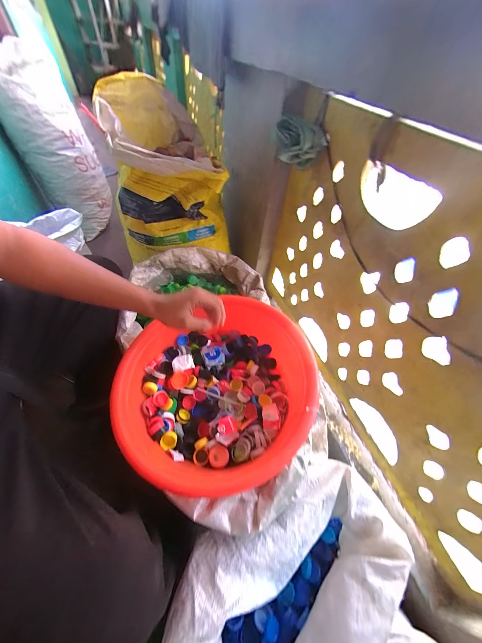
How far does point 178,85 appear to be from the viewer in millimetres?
1487

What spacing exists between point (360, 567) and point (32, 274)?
2.366ft

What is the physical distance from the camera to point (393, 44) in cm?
32.6

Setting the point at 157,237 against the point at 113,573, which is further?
the point at 157,237

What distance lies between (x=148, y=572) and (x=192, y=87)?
197.5cm

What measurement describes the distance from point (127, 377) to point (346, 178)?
60.6 cm

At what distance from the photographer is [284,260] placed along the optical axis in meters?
0.82

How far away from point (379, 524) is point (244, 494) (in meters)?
0.26

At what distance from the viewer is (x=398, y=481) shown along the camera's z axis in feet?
1.82

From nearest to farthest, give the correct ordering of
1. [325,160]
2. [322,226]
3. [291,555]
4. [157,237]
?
[291,555] < [325,160] < [322,226] < [157,237]

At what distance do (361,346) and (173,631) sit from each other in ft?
1.89

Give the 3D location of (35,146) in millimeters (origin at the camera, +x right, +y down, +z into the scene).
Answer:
(-993, -844, 1115)

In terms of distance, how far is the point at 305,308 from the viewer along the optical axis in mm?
752

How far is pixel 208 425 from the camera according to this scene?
20.20 inches

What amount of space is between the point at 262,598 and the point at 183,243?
0.79 m

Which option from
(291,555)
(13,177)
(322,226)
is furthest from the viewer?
(13,177)

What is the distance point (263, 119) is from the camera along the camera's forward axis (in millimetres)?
710

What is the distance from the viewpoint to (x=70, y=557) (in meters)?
0.28

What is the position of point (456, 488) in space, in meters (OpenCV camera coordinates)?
(0.393, 0.304, 0.421)

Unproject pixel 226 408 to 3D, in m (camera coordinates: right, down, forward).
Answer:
(-0.032, 0.194, 0.512)

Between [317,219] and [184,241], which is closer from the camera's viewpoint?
[317,219]

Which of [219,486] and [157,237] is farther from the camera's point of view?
[157,237]

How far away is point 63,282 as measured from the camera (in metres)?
0.37
